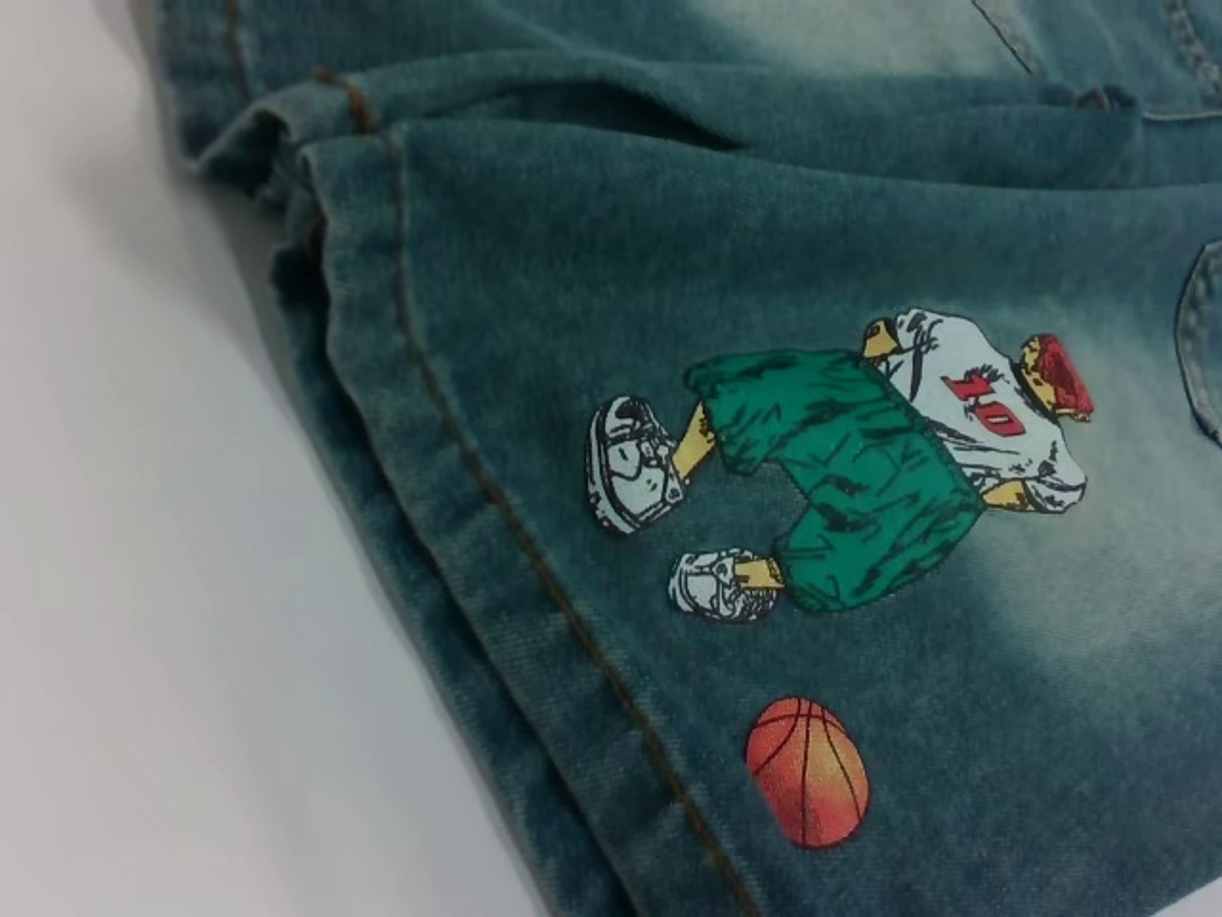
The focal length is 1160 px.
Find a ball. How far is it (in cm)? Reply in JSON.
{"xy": [804, 763], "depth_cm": 21.6}
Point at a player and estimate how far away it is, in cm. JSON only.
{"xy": [913, 434], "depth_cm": 26.3}
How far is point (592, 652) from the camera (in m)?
0.20
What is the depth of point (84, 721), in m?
0.16
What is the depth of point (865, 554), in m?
0.24
